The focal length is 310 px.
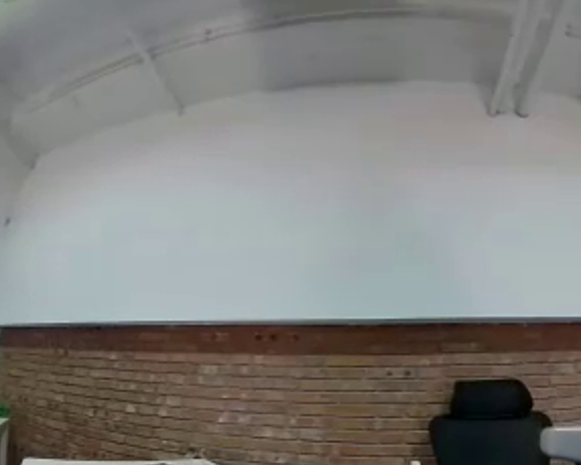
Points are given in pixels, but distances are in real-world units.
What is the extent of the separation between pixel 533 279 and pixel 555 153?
91.1cm

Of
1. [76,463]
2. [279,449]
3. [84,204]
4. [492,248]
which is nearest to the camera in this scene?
[76,463]

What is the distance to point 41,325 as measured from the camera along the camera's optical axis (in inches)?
66.40

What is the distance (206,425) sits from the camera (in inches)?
49.86

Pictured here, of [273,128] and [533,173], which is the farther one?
[273,128]

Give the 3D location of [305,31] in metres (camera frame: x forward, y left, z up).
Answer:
(1.847, -0.087, 1.262)

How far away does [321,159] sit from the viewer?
177.3 cm

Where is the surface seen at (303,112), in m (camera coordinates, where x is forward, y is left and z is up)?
(2.021, -0.082, 0.784)

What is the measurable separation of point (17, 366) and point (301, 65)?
2.959 m

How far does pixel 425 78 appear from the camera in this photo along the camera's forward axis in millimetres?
1995

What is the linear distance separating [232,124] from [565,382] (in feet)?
7.999

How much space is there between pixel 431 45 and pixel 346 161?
99.3cm

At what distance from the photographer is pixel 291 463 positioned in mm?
1102

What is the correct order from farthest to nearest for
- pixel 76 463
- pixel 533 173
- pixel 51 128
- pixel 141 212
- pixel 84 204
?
pixel 51 128 > pixel 84 204 > pixel 141 212 > pixel 533 173 > pixel 76 463

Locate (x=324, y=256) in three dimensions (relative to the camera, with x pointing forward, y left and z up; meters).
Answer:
(1.457, -0.159, -0.113)

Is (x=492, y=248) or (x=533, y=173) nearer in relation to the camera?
(x=492, y=248)

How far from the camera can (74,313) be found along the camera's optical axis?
5.317ft

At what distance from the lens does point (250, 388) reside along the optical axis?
132.5 centimetres

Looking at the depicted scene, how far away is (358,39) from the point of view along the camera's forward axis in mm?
1853

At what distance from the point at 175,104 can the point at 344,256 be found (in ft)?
5.764

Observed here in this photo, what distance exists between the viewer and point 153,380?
144.4 centimetres

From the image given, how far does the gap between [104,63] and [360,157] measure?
2.005m

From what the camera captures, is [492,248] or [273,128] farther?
[273,128]
